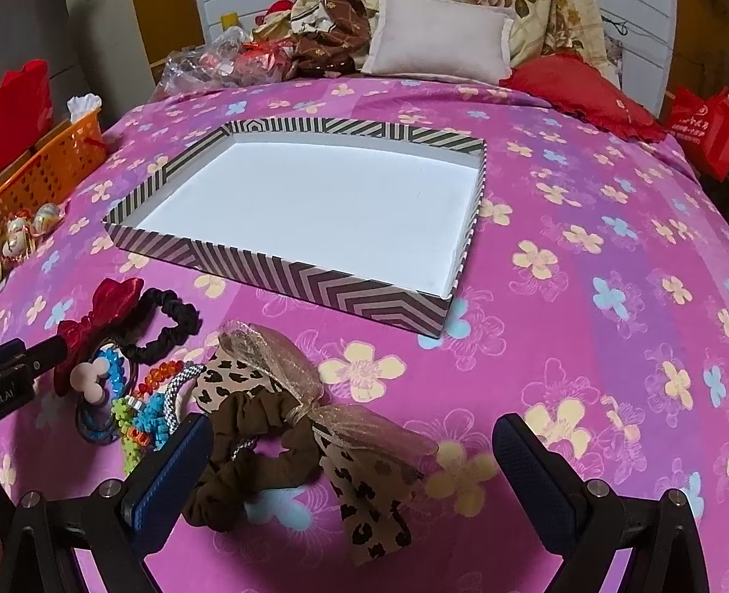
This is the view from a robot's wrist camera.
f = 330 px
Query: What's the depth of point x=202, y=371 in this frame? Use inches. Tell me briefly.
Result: The range from the camera to point x=202, y=371 is 6.4 inches.
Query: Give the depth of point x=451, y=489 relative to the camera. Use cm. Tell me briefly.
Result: Measured from the camera, point x=451, y=489 is 13.5 centimeters away.
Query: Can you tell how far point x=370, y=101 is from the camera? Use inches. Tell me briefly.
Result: Along the camera's viewing axis, point x=370, y=101 is 17.5 inches out.
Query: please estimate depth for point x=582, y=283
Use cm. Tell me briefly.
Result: Point x=582, y=283 sits 21.7 centimeters from the camera.
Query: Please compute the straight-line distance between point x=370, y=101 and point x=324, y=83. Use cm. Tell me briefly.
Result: The distance separating point x=370, y=101 and point x=324, y=83 is roughly 24.3 centimeters.
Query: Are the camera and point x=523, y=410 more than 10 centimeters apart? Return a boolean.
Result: True
